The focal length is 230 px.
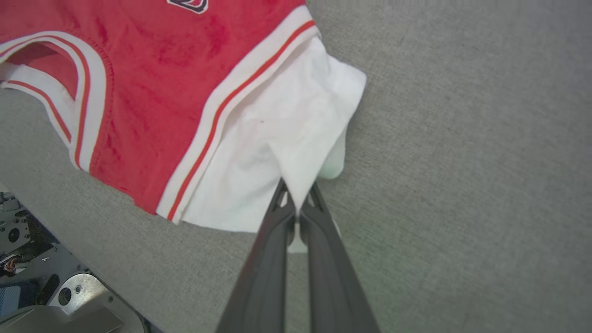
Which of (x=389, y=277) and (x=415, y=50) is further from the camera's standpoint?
(x=415, y=50)

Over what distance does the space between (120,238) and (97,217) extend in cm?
2.5

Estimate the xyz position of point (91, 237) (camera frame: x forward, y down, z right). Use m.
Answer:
(0.159, 0.053, -0.150)

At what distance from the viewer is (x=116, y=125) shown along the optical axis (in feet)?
0.510

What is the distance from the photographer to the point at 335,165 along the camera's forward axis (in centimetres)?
12.8

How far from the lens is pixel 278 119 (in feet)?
0.409

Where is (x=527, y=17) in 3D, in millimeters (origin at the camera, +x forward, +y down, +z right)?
(164, -116, 183)

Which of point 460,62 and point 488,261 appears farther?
point 460,62

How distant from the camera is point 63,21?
0.585 feet

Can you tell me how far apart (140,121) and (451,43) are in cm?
22.8

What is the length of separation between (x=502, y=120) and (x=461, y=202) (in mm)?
65

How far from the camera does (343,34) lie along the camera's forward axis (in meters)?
0.161

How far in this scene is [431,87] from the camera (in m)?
0.150

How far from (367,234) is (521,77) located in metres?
0.157

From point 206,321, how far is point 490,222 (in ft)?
0.612

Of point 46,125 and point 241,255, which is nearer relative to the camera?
point 241,255

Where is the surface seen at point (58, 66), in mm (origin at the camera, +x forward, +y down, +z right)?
(174, -81, -195)

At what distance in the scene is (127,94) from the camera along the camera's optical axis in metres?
0.159

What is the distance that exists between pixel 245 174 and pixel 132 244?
0.102 meters

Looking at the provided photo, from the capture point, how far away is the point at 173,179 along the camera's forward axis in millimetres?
145

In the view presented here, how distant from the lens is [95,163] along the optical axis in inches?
6.02
